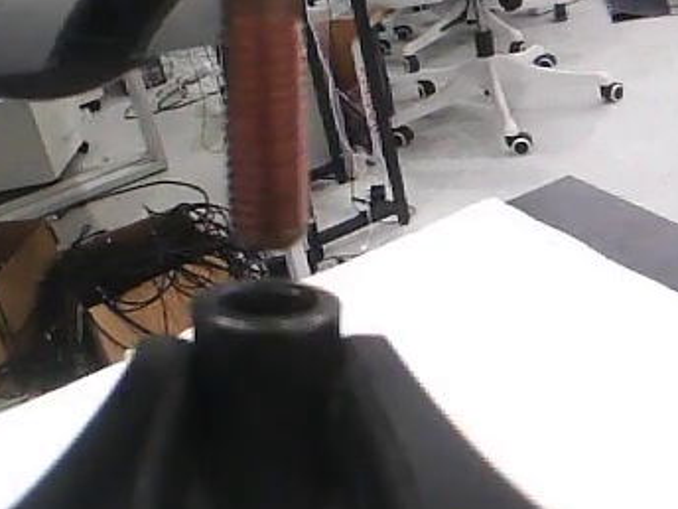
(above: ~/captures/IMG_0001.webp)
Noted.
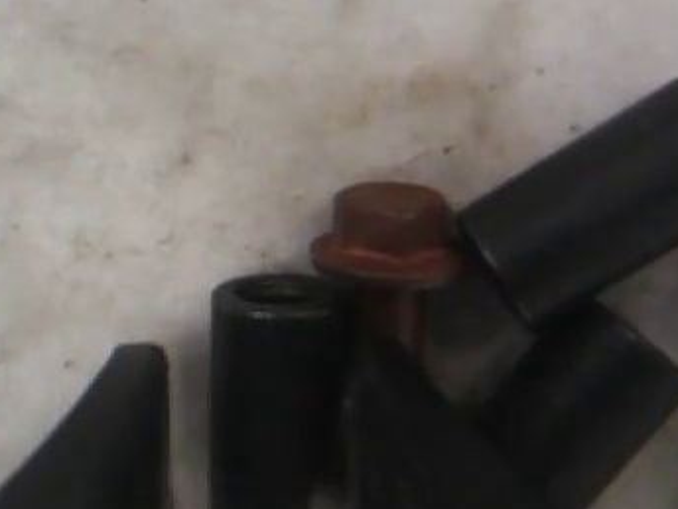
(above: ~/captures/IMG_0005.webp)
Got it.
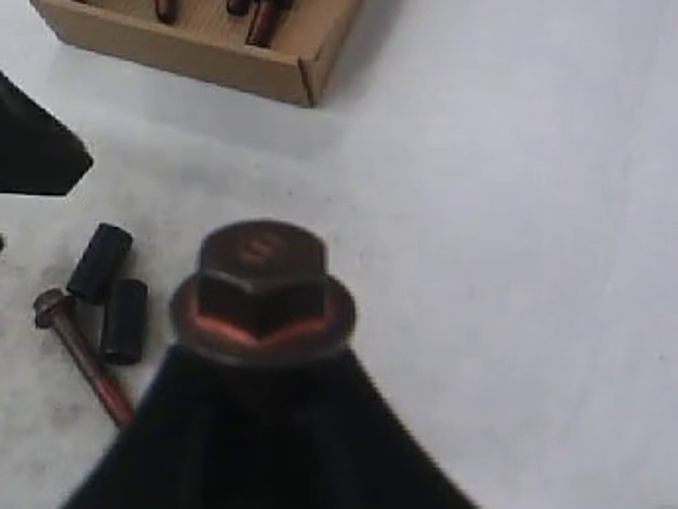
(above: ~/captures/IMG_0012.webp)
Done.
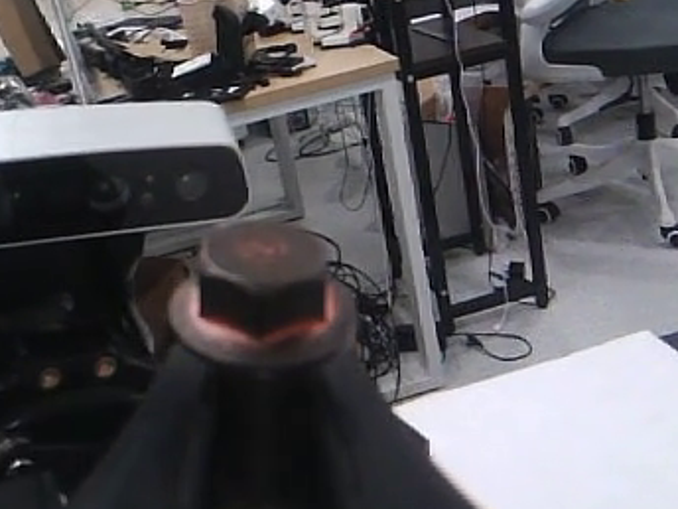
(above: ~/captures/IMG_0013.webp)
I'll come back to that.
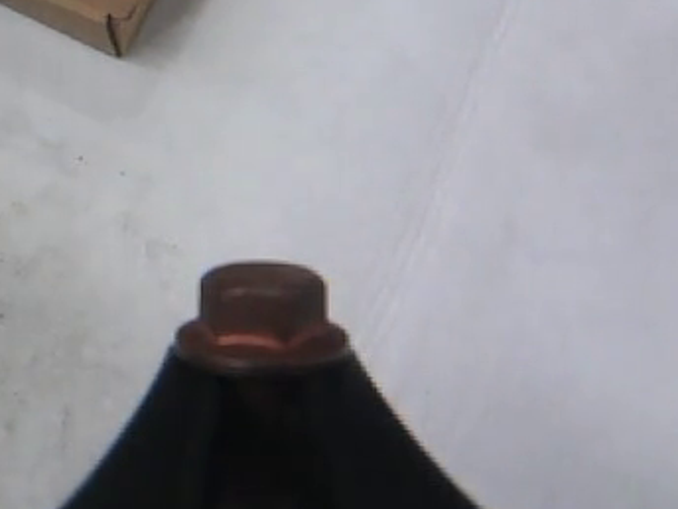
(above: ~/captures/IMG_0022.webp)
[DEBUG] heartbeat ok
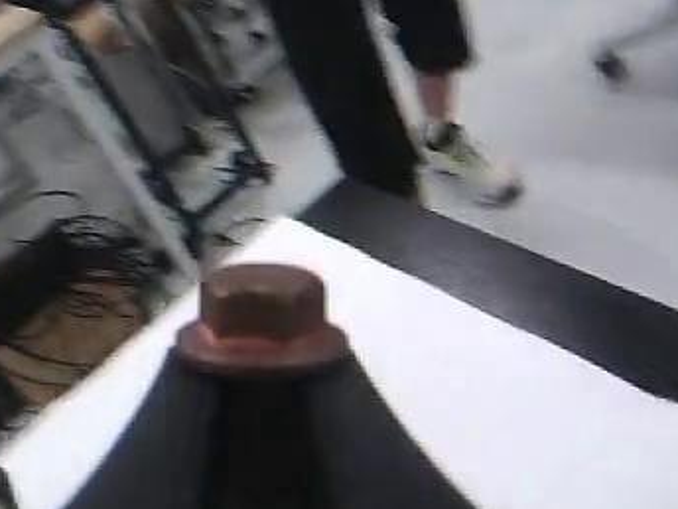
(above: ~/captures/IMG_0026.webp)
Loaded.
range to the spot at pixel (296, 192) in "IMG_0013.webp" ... 304 cm
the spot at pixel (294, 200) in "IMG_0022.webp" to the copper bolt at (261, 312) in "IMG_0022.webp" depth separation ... 29 cm
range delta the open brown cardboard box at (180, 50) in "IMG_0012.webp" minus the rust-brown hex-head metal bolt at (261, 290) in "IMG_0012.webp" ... 36 cm
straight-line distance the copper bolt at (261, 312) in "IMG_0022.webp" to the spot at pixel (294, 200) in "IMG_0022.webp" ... 29 cm
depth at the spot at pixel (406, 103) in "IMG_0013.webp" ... 206 cm
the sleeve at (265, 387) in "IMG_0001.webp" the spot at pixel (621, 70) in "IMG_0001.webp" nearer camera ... the sleeve at (265, 387) in "IMG_0001.webp"
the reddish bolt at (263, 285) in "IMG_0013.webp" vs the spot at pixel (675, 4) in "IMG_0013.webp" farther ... the spot at pixel (675, 4) in "IMG_0013.webp"
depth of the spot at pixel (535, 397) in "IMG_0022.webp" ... 40 cm
